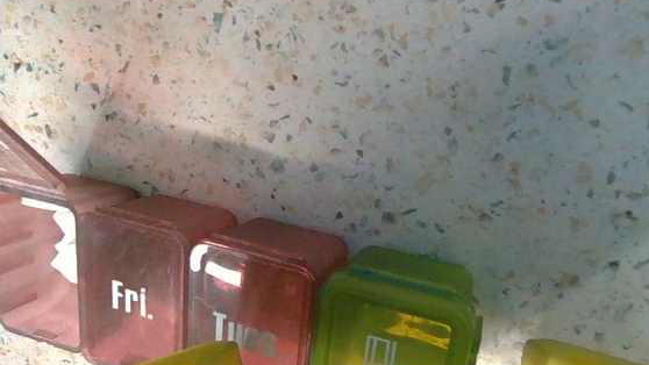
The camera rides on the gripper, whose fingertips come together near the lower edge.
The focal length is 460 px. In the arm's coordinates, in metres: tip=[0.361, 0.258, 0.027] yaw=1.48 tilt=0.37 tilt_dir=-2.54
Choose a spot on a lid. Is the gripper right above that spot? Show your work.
Lid: pixel (25, 169)
Where the gripper would land: (380, 363)
Offset right in the picture ≈ -0.072 m
Offset up in the picture ≈ 0.040 m
Picture right, in the arm's axes = (cos(yaw), sin(yaw)) = (cos(1.48), sin(1.48)) = (0.091, 0.996)
Picture up, in the arm's axes = (-sin(yaw), cos(yaw)) = (-0.996, 0.091)
Move = offset right * picture right + offset up * picture up = -0.072 * (0.091, 0.996) + 0.040 * (-0.996, 0.091) = (-0.046, -0.068) m
Target = tip + move = (0.361, 0.258) + (-0.046, -0.068) = (0.315, 0.190) m
Distance to move = sqrt((-0.046)^2 + (-0.068)^2) = 0.082 m
Lined up (within 0.02 m)? 0.082 >= 0.02, so no
